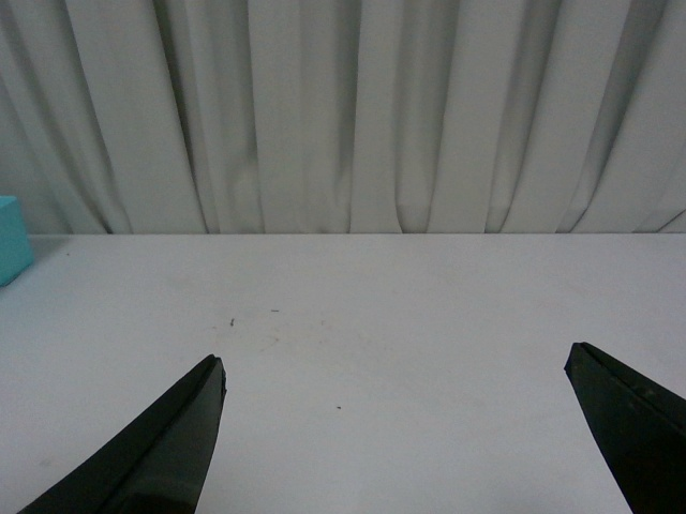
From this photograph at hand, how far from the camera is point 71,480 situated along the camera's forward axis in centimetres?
6.6

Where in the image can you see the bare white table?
(354,322)

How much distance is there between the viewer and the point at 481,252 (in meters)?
0.675

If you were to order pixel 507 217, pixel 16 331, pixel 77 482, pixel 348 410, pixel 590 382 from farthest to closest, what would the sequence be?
pixel 507 217, pixel 16 331, pixel 348 410, pixel 590 382, pixel 77 482

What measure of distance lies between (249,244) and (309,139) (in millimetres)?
209

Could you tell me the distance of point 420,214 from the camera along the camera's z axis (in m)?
0.665

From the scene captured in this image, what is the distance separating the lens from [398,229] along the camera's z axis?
666 millimetres

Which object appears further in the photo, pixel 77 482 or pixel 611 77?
pixel 611 77

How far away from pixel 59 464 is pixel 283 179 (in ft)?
1.360

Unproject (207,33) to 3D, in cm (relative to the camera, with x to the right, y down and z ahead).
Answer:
(-16.3, -27.4, 50.7)

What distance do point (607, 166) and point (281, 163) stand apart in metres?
0.464

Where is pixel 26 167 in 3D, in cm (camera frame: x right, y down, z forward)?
(-45.5, -13.6, 60.6)

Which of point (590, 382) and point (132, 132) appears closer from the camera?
point (590, 382)

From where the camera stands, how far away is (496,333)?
50.7 cm

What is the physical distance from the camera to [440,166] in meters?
0.607

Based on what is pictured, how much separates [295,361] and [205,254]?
0.288m

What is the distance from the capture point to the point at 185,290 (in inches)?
22.98

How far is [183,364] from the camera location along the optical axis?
46.5cm
